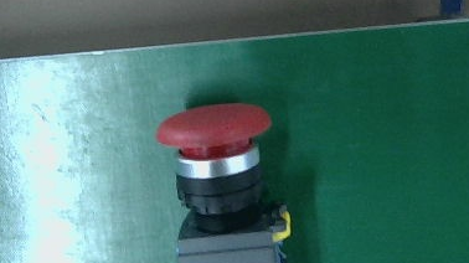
Let me know the length of the red button near (218, 130). approximately 4.0 cm
Camera-to-red button near (218, 130) range? approximately 19.8 cm
